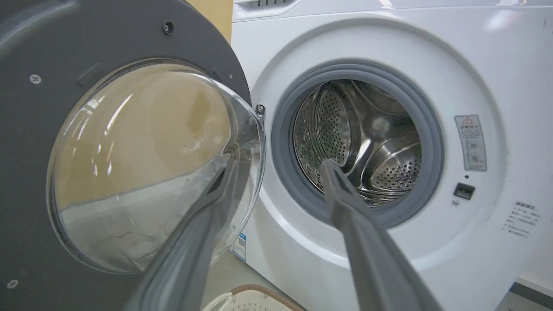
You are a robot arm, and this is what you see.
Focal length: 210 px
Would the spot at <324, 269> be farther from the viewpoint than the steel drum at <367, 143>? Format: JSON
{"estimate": false}
